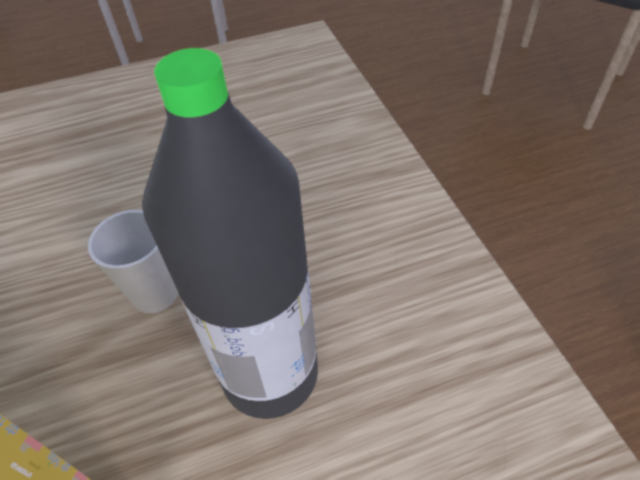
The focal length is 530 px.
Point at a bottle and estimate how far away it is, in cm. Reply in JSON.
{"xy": [232, 239], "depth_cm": 26.8}
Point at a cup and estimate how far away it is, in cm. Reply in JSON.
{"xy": [127, 247], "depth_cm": 50.9}
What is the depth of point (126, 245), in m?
0.507
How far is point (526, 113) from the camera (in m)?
1.926
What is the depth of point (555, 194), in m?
1.671
